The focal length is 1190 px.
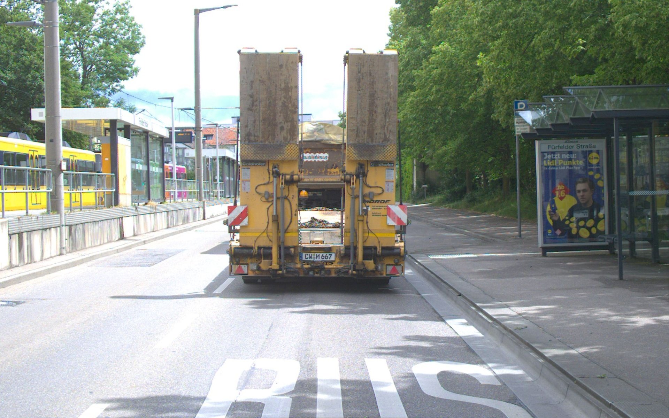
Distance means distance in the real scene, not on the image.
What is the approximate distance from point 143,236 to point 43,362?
2329 cm

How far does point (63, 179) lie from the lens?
24.6 meters

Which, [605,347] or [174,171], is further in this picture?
[174,171]

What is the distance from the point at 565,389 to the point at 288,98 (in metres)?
8.39

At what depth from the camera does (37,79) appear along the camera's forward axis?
61336 millimetres

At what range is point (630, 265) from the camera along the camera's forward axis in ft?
64.0

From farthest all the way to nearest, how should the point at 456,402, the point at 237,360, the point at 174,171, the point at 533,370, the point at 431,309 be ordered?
the point at 174,171 > the point at 431,309 > the point at 237,360 > the point at 533,370 > the point at 456,402

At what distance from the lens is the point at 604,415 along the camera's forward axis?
756cm

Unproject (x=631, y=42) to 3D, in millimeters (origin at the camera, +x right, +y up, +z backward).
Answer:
(4909, 2642, -19599)

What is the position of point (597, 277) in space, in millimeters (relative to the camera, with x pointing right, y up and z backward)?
(3847, -1039, -17295)

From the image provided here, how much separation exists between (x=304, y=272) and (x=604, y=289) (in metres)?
4.07

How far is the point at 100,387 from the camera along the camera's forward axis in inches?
359

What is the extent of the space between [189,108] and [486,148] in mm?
14278

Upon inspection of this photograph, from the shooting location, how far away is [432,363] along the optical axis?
34.9 ft

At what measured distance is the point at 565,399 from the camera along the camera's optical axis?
28.4 ft

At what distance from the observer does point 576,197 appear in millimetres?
22278

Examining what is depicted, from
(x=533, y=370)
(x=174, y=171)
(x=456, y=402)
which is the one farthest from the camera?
(x=174, y=171)

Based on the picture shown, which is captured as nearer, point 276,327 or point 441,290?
point 276,327

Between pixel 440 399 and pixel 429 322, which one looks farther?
pixel 429 322

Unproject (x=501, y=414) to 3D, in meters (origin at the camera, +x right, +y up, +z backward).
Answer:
(1.16, -1.44, -8.21)

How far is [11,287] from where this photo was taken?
17.8 meters

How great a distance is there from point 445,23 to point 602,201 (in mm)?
25596

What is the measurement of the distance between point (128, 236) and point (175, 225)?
9.21 metres
